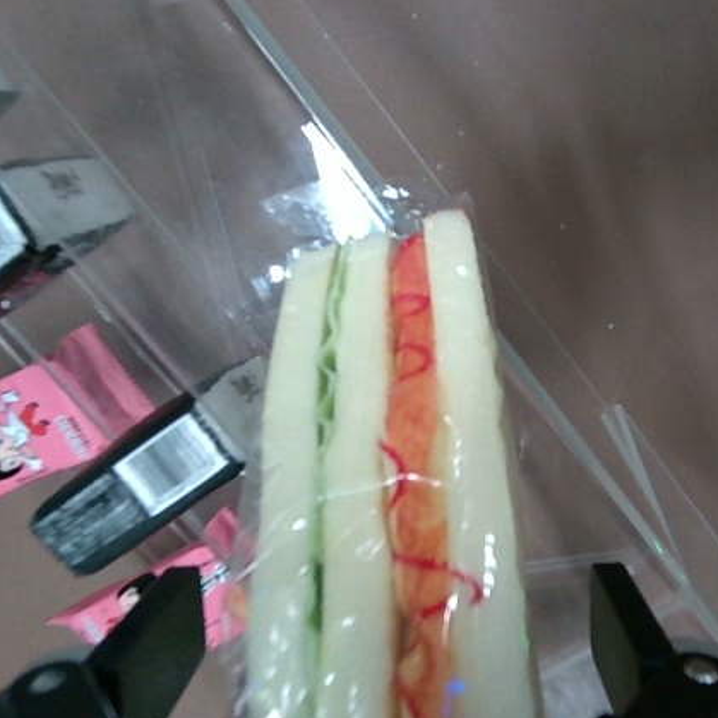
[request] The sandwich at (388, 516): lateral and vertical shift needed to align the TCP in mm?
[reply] 1 mm to the left and 25 mm up, roughly.
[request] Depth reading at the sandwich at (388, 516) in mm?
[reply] Close to 124 mm.
